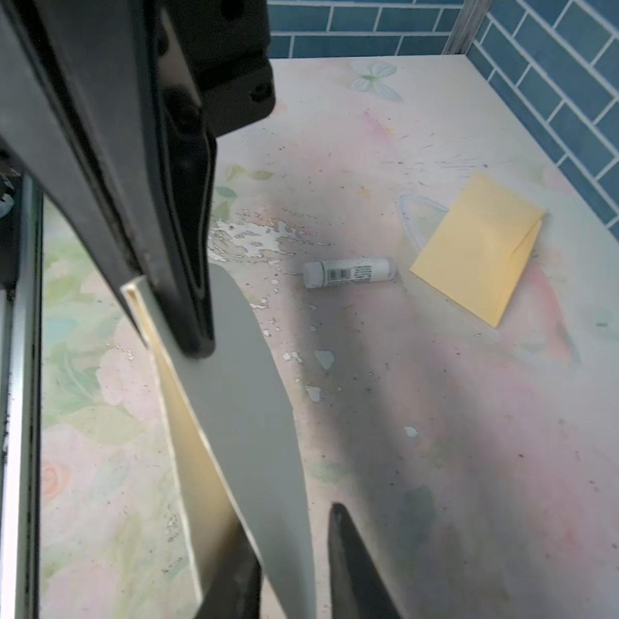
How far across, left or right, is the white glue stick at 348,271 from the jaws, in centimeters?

For the white glue stick at 348,271: 6.7 centimeters to the right.

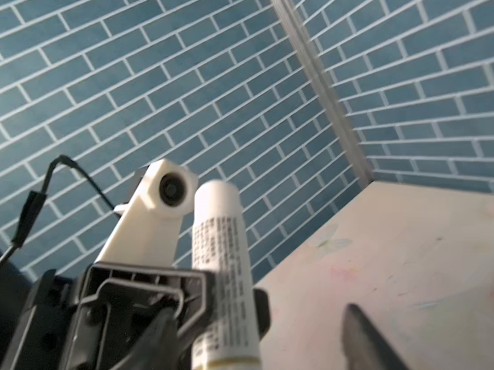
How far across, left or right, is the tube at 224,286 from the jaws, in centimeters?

For the tube at 224,286: 1.1 centimeters to the left.

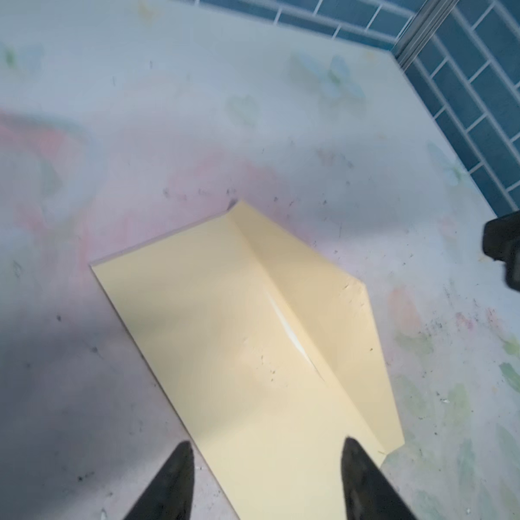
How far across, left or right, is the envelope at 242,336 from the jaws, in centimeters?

For the envelope at 242,336: 1.4 centimeters to the left.

